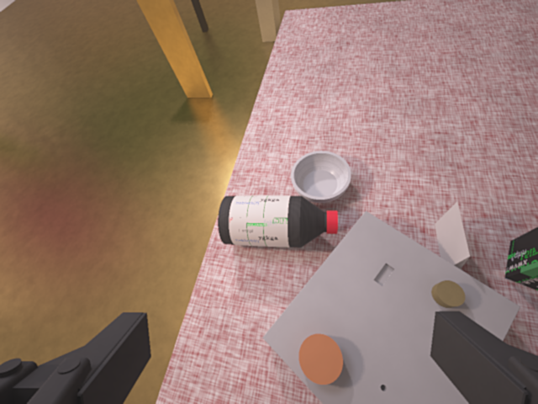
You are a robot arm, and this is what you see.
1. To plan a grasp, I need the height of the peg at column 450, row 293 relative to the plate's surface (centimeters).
Approx. 1.4cm.
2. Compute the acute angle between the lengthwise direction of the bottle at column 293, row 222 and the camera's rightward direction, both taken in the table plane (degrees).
Approx. 6 deg.
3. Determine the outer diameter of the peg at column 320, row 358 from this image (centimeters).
Approx. 4.1cm.
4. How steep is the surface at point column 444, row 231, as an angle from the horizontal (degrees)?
Approx. 90 deg.
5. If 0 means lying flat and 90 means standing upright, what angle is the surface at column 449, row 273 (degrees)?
Approx. 0 deg.
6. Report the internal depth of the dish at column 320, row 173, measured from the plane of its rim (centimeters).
Approx. 2.7cm.
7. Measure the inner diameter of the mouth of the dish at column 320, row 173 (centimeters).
Approx. 7.9cm.
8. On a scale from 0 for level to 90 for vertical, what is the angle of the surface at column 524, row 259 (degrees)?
Approx. 90 deg.
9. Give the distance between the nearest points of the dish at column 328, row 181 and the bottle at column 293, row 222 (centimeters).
Approx. 0.9cm.
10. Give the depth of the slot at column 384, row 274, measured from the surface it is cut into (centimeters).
Approx. 0.4cm.
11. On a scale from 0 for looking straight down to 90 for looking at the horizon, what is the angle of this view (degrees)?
Approx. 31 deg.
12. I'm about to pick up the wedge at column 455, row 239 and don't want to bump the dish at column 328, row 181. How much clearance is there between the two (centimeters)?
Approx. 12.1cm.
